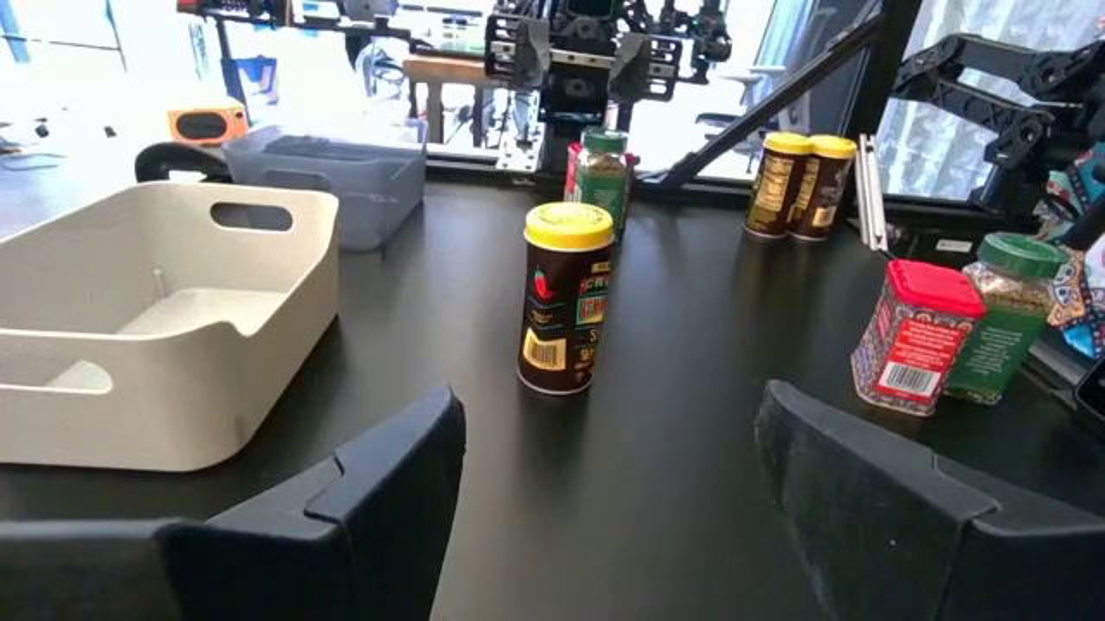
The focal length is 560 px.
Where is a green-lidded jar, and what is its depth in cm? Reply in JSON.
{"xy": [605, 164], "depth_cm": 54.3}
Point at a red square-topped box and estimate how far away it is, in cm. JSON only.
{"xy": [929, 309], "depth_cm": 33.2}
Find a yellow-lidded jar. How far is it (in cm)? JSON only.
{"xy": [570, 226], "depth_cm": 31.3}
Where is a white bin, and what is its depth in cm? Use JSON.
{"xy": [170, 309], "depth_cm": 41.0}
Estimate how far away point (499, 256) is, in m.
0.544
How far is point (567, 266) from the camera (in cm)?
31.5
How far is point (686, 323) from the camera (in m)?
0.468
